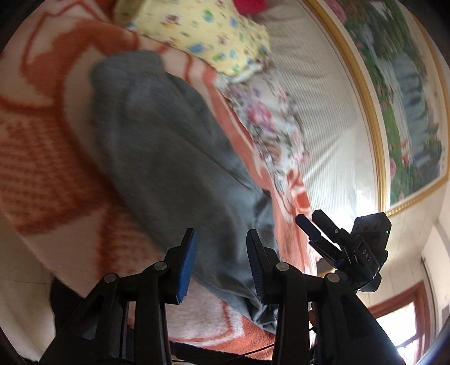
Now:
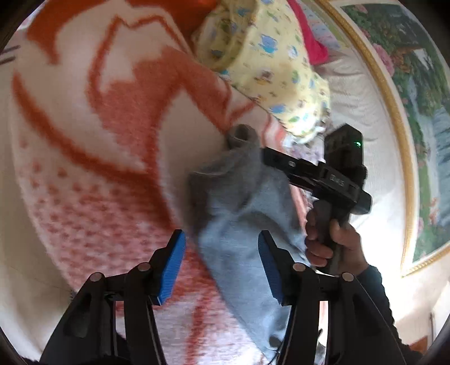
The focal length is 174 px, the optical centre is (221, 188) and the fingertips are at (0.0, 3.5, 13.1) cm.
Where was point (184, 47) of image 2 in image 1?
[99, 17]
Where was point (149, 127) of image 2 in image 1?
[59, 75]
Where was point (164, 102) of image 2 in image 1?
[74, 57]
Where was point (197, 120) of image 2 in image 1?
[102, 63]
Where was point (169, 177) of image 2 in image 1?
[71, 105]
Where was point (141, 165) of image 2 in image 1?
[50, 100]
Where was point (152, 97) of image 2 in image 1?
[64, 56]
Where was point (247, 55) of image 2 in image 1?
[149, 6]
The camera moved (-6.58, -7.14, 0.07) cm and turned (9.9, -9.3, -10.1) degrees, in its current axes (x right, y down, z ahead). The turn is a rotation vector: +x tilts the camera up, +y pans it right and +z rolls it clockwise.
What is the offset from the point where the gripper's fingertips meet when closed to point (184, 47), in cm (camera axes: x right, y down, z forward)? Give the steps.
In image 1: (99, 17)
Lens distortion: too large to triangulate
Depth by eye ≈ 17.6 cm
Right of the camera ≈ -5.0 cm
Down from the camera ≈ -19.4 cm
From the fingertips = (right, down, depth) - fingertips = (-5.0, -19.4, 17.6) - (0.0, 3.5, 13.1) = (-5.0, -22.9, 4.5) cm
Between the fingers? no
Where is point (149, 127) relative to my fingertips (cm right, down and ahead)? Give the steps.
In image 1: (59, 75)
Lens distortion: too large to triangulate
Depth by eye ≈ 12.9 cm
Right of the camera ≈ -5.9 cm
Down from the camera ≈ -5.1 cm
From the fingertips = (right, down, depth) - fingertips = (-5.9, -5.1, 12.9) - (0.0, 3.5, 13.1) = (-5.9, -8.6, -0.2) cm
Between the fingers? no
